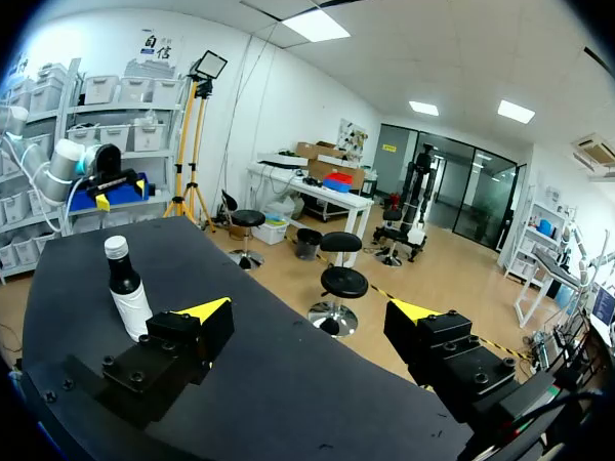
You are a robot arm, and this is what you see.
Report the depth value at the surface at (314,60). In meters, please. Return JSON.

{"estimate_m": 2.67}

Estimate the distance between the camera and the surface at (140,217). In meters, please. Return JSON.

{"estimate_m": 1.67}

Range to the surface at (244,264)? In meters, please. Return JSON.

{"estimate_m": 1.97}

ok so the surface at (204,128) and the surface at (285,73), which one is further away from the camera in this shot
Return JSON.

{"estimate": "surface at (285,73)"}

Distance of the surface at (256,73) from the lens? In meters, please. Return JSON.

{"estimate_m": 2.25}

